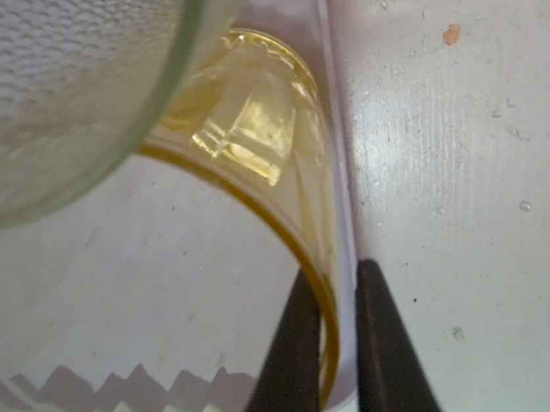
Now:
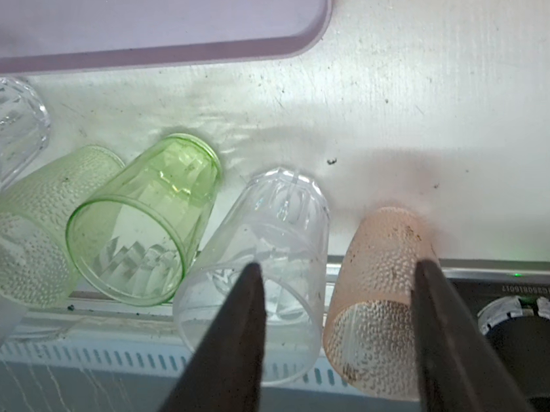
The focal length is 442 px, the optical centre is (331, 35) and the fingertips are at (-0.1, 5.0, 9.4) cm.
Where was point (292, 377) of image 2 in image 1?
out of view
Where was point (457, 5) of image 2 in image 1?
[521, 351]
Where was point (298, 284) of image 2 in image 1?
out of view
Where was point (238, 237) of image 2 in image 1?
out of view
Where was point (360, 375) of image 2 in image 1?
out of view
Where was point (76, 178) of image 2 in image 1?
out of view
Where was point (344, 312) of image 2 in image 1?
out of view
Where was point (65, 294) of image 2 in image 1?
out of view
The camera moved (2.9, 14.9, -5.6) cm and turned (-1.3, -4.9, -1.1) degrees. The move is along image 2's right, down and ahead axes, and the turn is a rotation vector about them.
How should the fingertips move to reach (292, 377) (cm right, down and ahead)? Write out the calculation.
In image 1: out of view, so can't triangulate
Estimated depth ≈ 24.3 cm
Right of the camera ≈ -2.1 cm
Down from the camera ≈ 17.6 cm
From the fingertips = (right, down, depth) - fingertips = (-2.1, 17.6, 24.3) - (-0.1, 5.0, 9.4) = (-2.0, 12.6, 14.9) cm
Between the fingers? no
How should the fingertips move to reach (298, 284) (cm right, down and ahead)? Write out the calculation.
In image 1: out of view, so can't triangulate
Estimated depth ≈ 23.9 cm
Right of the camera ≈ -1.8 cm
Down from the camera ≈ 12.6 cm
From the fingertips = (right, down, depth) - fingertips = (-1.8, 12.6, 23.9) - (-0.1, 5.0, 9.4) = (-1.7, 7.6, 14.5) cm
Between the fingers? no
